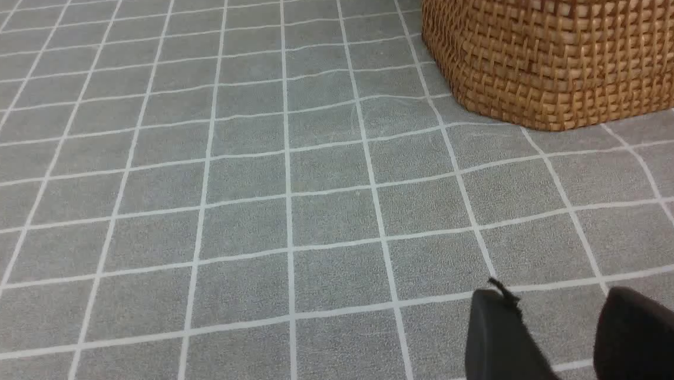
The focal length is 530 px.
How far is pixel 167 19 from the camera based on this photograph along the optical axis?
0.450 m

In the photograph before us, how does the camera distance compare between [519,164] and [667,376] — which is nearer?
[667,376]

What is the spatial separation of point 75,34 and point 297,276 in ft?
1.051

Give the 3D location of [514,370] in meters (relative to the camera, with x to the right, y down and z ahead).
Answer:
(0.027, 0.027, 0.080)

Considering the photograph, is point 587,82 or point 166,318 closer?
point 166,318

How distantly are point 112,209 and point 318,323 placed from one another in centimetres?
13.9

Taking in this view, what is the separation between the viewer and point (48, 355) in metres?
0.232

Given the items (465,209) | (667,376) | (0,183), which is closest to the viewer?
(667,376)

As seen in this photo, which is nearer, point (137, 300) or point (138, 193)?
point (137, 300)

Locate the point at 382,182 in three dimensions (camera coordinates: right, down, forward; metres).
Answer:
(0.025, -0.004, 0.295)

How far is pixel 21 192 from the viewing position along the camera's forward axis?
1.015 feet

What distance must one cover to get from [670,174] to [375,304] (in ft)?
0.579

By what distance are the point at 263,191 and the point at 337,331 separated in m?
0.098

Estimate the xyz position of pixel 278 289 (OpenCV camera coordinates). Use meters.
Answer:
(-0.027, 0.046, 0.248)

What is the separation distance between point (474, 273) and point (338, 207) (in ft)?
0.258

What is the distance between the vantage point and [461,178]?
292 mm

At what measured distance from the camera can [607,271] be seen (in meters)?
0.242

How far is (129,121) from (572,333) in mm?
288

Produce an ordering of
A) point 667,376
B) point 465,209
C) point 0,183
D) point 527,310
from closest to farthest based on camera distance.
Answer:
point 667,376
point 527,310
point 465,209
point 0,183

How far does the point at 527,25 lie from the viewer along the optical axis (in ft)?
0.929

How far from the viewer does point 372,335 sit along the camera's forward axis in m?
0.228

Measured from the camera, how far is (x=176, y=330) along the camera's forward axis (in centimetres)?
23.6

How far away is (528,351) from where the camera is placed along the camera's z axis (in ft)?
0.283
